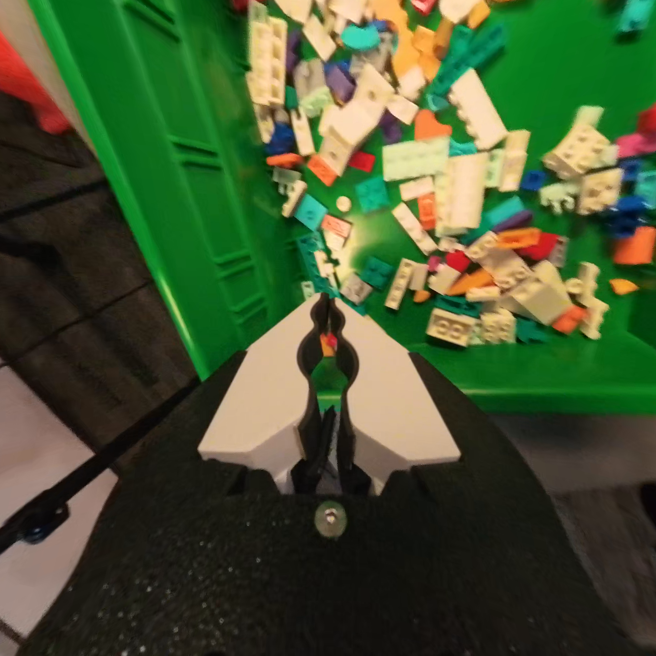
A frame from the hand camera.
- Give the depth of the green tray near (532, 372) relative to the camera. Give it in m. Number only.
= 0.14
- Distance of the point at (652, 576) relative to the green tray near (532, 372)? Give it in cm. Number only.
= 181
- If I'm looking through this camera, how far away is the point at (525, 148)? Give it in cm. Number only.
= 13
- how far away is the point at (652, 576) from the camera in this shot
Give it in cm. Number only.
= 110
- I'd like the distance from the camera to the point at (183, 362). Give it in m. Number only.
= 1.35
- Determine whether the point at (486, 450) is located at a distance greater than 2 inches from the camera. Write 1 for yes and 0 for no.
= 1
